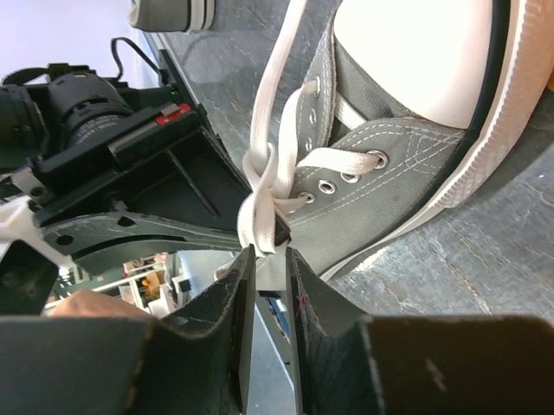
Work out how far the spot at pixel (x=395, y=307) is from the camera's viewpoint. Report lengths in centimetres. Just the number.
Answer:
21.0
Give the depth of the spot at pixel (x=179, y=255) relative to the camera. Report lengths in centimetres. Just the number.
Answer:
85.7
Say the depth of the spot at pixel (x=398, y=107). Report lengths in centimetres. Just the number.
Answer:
11.8
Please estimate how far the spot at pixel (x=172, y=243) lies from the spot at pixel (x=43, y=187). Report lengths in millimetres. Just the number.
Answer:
69
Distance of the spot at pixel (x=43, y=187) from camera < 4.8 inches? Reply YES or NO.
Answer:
NO
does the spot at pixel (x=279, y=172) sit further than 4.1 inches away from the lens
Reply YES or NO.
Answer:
YES
